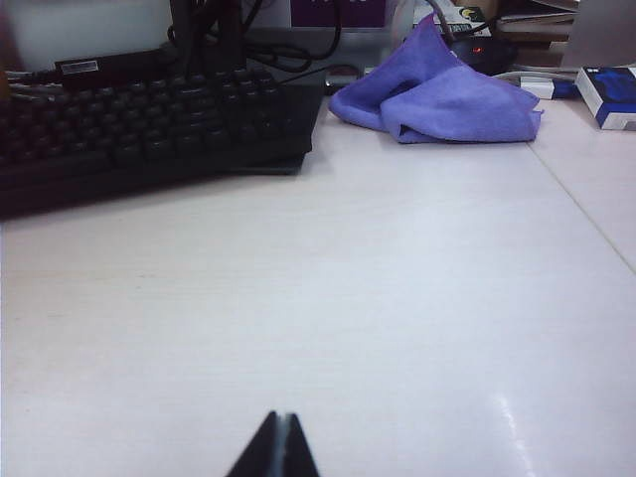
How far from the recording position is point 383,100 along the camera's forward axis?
0.499 meters

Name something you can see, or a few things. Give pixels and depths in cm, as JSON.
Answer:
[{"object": "rag", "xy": [437, 94], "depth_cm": 48.0}, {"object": "black keyboard", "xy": [139, 129], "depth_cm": 38.3}]

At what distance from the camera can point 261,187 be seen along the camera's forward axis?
39.6 centimetres

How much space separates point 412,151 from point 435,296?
8.07 inches

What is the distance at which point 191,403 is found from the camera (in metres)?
0.230

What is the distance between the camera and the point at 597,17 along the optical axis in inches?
21.42

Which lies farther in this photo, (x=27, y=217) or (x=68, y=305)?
(x=27, y=217)

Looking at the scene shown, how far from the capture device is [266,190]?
39.1 centimetres

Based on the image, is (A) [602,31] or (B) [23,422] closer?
(B) [23,422]

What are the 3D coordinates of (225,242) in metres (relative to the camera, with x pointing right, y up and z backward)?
(-0.075, -0.002, -0.333)

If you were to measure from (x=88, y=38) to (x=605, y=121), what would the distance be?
1.976 feet

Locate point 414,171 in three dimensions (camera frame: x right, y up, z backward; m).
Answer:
(0.082, 0.063, -0.418)

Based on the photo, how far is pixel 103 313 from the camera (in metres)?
0.277

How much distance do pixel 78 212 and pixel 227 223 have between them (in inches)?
4.80

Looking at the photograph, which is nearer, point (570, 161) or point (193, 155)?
point (193, 155)

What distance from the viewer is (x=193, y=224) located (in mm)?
352

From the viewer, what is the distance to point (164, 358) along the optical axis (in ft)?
0.826

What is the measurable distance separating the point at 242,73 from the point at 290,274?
0.253 m
